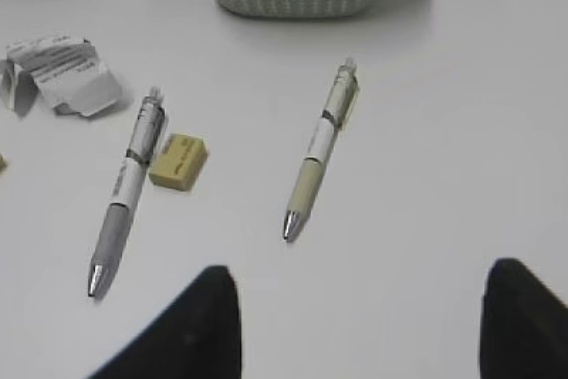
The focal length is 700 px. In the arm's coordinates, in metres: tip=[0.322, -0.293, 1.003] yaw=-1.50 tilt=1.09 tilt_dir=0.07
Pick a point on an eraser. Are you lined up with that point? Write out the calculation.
Eraser: pixel (175, 169)
Spot straight below the gripper: below the picture
Offset right in the picture ≈ -0.102 m
Offset up in the picture ≈ 0.197 m
Picture right, in the arm's axes = (cos(yaw), sin(yaw)) = (cos(-1.50), sin(-1.50)) = (0.071, -0.997)
Picture up, in the arm's axes = (-sin(yaw), cos(yaw)) = (0.997, 0.071)
Move = offset right · picture right + offset up · picture up = -0.102 · (0.071, -0.997) + 0.197 · (0.997, 0.071) = (0.189, 0.116) m
Goal = tip + move = (0.322, -0.293) + (0.189, 0.116) = (0.511, -0.177) m
Length of the move = √(0.189² + 0.116²) = 0.222 m
Lined up (within 0.02 m)? 0.222 ≥ 0.02, so no
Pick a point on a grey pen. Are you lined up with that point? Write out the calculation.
Grey pen: pixel (149, 124)
Spot straight below the gripper: below the picture
Offset right in the picture ≈ -0.123 m
Offset up in the picture ≈ 0.233 m
Picture right, in the arm's axes = (cos(yaw), sin(yaw)) = (cos(-1.50), sin(-1.50)) = (0.071, -0.997)
Picture up, in the arm's axes = (-sin(yaw), cos(yaw)) = (0.997, 0.071)
Move = offset right · picture right + offset up · picture up = -0.123 · (0.071, -0.997) + 0.233 · (0.997, 0.071) = (0.224, 0.139) m
Goal = tip + move = (0.322, -0.293) + (0.224, 0.139) = (0.546, -0.154) m
Length of the move = √(0.224² + 0.139²) = 0.264 m
Lined up (within 0.02 m)? 0.264 ≥ 0.02, so no
